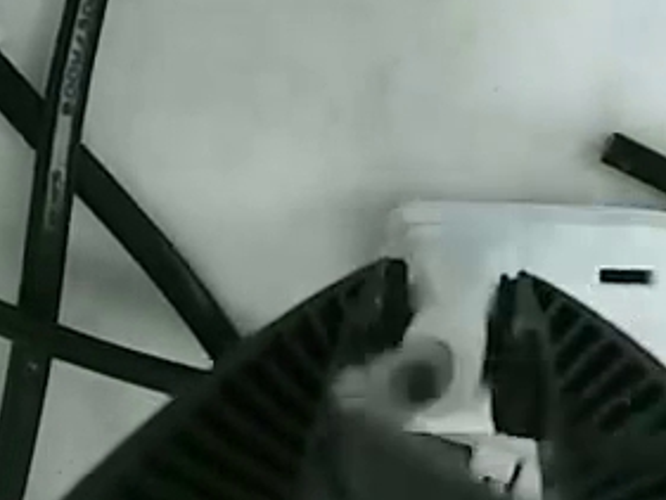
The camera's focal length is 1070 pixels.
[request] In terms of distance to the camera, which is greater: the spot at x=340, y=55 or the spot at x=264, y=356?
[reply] the spot at x=340, y=55
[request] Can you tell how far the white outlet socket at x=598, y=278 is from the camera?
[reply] 5.6 inches
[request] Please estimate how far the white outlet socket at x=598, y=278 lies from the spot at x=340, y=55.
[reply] 1.8 inches
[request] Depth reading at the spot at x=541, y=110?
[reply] 5.8 inches
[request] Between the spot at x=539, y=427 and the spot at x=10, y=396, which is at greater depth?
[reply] the spot at x=10, y=396
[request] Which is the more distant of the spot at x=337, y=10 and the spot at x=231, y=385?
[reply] the spot at x=337, y=10
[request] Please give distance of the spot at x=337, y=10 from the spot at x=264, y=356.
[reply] 2.2 inches
